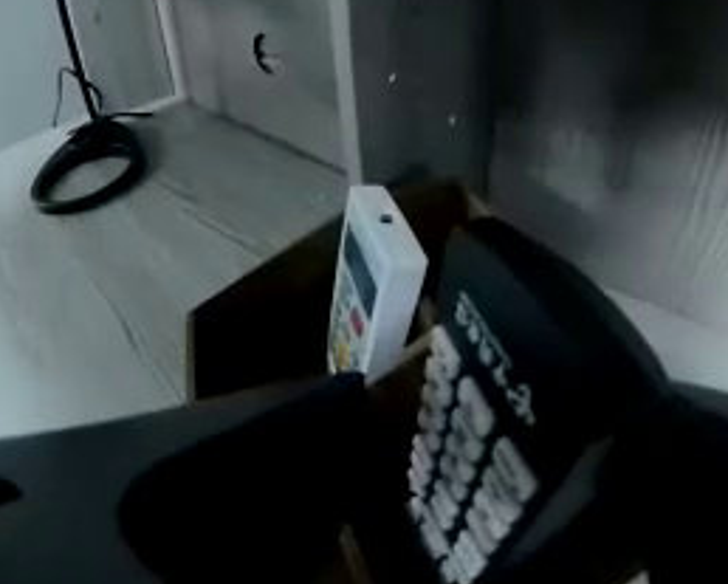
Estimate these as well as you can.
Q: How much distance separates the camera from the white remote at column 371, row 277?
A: 168 mm
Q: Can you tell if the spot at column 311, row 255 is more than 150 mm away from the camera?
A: yes
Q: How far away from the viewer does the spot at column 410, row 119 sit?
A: 221 mm
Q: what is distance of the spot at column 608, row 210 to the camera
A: 265 mm
